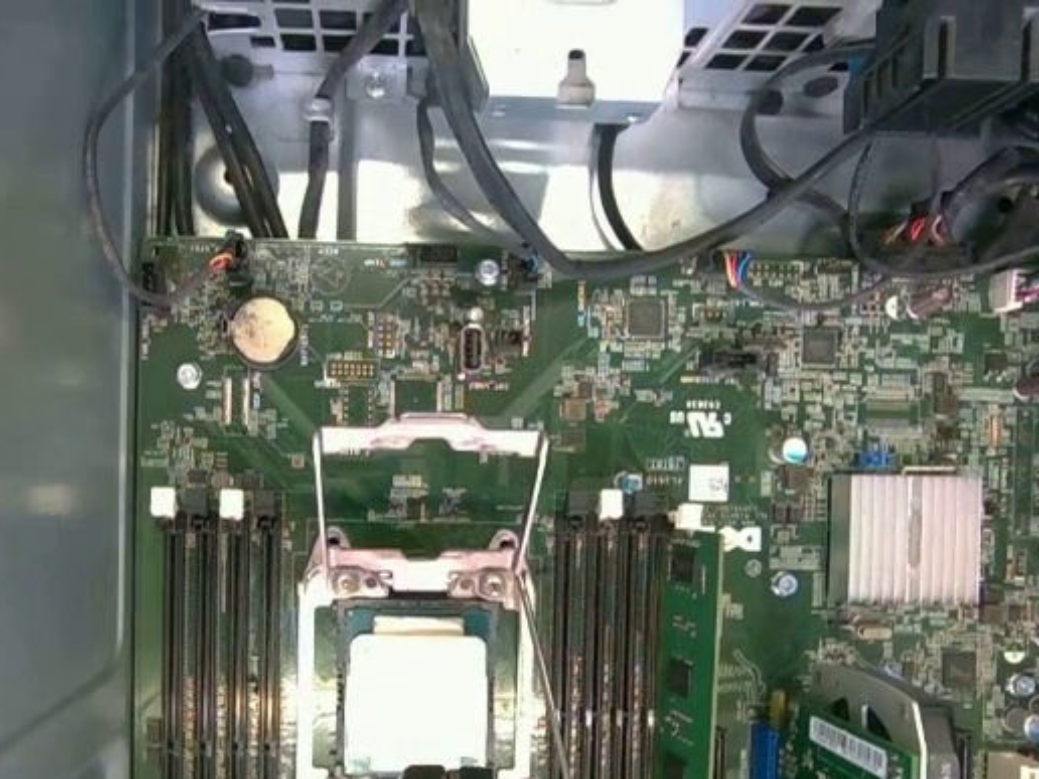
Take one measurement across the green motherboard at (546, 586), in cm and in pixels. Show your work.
Physical size ≈ 30.0 cm
Edges: (135, 564), (1038, 614)
Size in the image = √((1038 - 135)² + (614 - 564)²) = 904 px
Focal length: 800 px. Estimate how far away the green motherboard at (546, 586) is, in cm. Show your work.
Distance = focal length · physical size / size in the image = 800 · 30.0 / 904 = 26.5 cm
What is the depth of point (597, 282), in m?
0.26
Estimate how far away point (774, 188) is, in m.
0.25
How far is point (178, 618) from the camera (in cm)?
25.4
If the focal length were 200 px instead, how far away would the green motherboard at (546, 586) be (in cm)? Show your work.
Distance = focal length · physical size / size in the image = 200 · 30.0 / 904 = 6.6 cm
